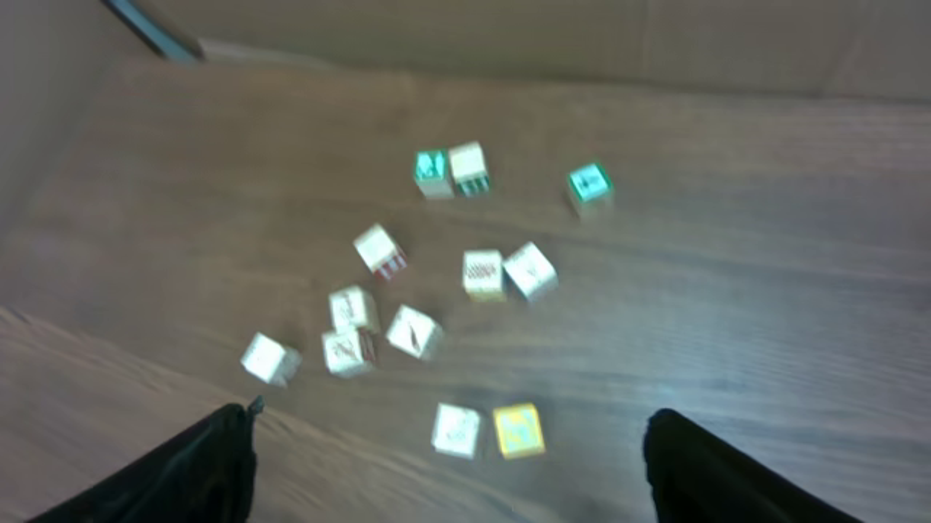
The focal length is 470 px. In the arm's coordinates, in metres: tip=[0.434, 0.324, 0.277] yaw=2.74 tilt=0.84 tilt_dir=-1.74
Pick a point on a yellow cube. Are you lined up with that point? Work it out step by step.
Yellow cube: at (515, 419)
Where the gripper would land if lowered vertically: (554, 443)
Gap right in the image ~ -0.024 m
Gap up in the image ~ 0.016 m
Image right, in the arm's axes = (cos(yaw), sin(yaw)) = (cos(2.74), sin(2.74)) = (-0.920, 0.391)
Image up, in the arm's axes = (-sin(yaw), cos(yaw)) = (-0.391, -0.920)
Move = gap right * image right + gap up * image up = -0.024 * (-0.920, 0.391) + 0.016 * (-0.391, -0.920) = (0.016, -0.024) m
Goal = tip + move = (0.434, 0.324) + (0.016, -0.024) = (0.450, 0.300) m
Length of the move = sqrt(0.016**2 + (-0.024)**2) = 0.029 m
Lined up (within 0.02 m)? 0.029 >= 0.02, so no
